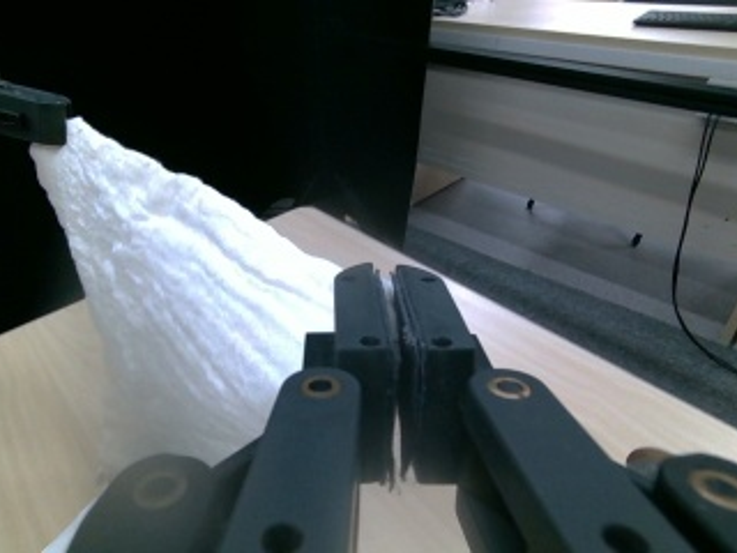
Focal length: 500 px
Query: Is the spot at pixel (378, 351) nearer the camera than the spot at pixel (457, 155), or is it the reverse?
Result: the spot at pixel (378, 351)
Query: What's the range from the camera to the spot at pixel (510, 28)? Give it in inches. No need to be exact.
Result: 46 inches
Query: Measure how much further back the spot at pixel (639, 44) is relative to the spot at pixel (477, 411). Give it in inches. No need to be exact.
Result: 37 inches
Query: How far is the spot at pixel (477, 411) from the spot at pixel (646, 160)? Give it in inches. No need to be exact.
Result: 58 inches
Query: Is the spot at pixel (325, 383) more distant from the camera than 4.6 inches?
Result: no
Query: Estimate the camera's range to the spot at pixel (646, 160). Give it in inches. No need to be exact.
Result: 52 inches
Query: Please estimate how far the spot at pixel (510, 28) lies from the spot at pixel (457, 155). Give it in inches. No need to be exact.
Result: 24 inches
